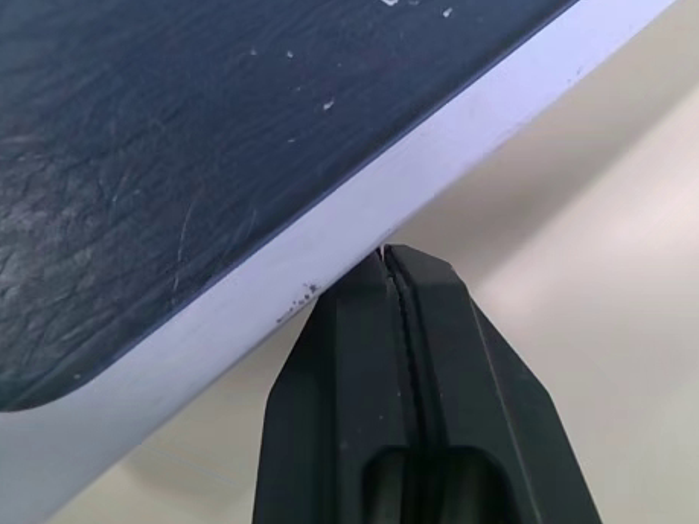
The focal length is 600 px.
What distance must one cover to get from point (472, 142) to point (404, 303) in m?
0.026

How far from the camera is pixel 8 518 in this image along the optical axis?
0.069 m

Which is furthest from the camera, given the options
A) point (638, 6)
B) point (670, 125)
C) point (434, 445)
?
point (670, 125)

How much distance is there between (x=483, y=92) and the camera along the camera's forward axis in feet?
0.282

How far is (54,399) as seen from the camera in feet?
0.232

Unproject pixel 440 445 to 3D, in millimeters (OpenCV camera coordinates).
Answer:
(9, 19, 63)

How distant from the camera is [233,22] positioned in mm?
90

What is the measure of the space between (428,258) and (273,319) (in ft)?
0.073

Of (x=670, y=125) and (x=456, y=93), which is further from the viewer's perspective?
(x=670, y=125)

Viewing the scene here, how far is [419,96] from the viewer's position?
93 millimetres

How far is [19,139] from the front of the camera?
0.081 metres

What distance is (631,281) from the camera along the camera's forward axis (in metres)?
0.138

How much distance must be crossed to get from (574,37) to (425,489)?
2.70 inches

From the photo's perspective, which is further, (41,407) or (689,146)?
(689,146)

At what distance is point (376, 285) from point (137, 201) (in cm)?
3.5

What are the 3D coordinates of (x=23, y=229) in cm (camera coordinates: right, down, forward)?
(-4.4, -0.4, 7.9)

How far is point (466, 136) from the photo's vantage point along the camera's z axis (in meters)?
0.085

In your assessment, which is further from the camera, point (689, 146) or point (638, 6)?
point (689, 146)

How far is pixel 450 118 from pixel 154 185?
0.139ft

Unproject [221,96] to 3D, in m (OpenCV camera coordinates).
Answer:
(-0.019, -0.025, 0.087)

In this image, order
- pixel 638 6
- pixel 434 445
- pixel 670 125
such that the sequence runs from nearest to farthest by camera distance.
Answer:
pixel 434 445
pixel 638 6
pixel 670 125

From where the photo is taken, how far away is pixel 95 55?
0.281 ft

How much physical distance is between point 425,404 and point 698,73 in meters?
0.132
